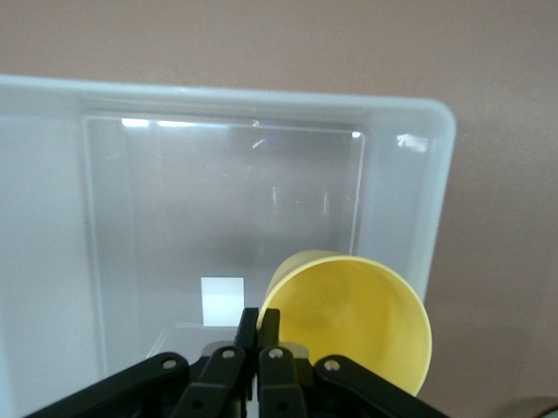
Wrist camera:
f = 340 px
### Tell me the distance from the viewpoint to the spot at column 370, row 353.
19 cm

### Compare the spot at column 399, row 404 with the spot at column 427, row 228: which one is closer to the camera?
The spot at column 399, row 404

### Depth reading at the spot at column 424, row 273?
18 cm

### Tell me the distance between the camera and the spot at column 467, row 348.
30 cm

